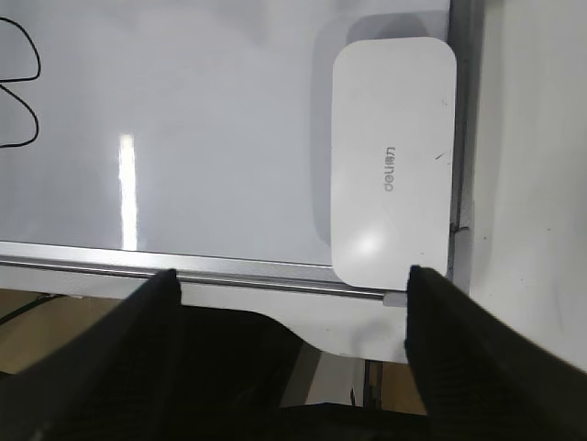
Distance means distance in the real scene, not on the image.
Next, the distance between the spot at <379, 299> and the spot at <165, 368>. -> roughly 19.0cm
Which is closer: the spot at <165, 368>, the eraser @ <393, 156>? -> The spot at <165, 368>, I think.
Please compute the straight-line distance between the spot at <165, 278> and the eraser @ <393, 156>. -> approx 15.5cm
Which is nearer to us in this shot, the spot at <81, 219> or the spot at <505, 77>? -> I'd say the spot at <505, 77>.
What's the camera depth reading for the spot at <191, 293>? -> Its depth is about 31.2cm.
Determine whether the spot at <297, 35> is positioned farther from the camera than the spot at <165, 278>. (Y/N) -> Y
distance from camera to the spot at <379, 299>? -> The camera is 27.8cm from the spot at <379, 299>.
